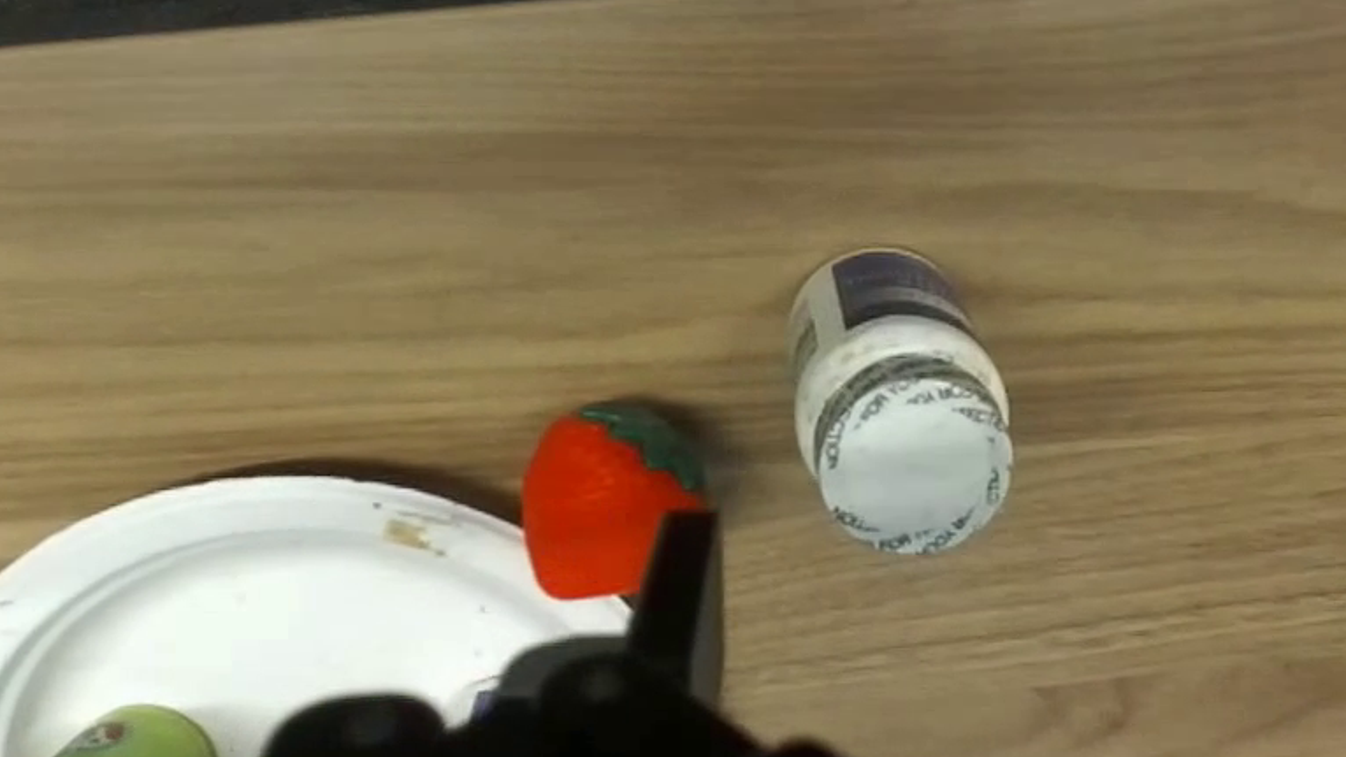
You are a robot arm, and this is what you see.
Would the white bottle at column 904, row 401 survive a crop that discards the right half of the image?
No.
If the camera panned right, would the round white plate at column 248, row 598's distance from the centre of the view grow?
Yes.
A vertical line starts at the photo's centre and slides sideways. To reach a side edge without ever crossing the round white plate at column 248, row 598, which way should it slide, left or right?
Right.
